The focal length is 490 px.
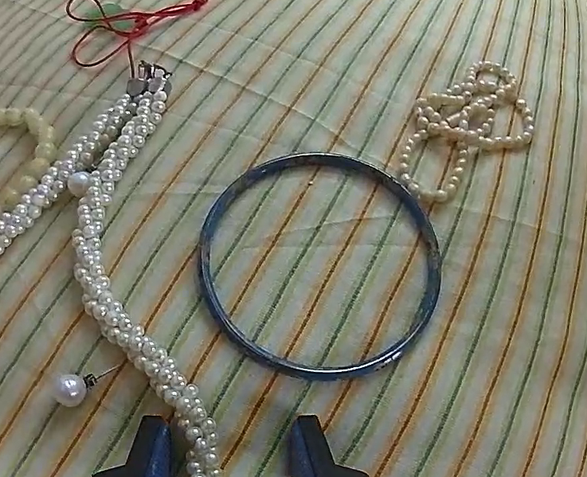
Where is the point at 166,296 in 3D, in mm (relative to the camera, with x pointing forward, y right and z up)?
(129, -34, -16)

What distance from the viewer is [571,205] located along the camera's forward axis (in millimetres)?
157

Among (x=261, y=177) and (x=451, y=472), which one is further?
(x=261, y=177)

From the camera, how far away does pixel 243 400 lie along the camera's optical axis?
11.7 centimetres

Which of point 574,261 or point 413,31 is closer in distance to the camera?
point 574,261

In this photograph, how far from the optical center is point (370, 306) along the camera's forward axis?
13.2 centimetres

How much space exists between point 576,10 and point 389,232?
0.218 m

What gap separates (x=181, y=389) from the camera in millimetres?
115

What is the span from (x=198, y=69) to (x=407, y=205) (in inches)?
3.54

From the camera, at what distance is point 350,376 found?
0.398 feet

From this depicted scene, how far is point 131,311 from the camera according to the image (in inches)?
4.97

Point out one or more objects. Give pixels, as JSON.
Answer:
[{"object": "twisted pearl necklace", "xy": [95, 287]}, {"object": "blue bangle", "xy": [319, 269]}, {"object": "small pearl strand", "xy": [466, 116]}]

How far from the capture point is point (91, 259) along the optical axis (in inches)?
5.10

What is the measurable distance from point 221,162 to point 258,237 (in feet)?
0.096

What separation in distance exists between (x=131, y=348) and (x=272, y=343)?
0.037m

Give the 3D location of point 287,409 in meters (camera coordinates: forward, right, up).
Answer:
(0.117, -0.001, -0.042)

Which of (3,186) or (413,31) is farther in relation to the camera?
(413,31)

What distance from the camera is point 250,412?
116 mm
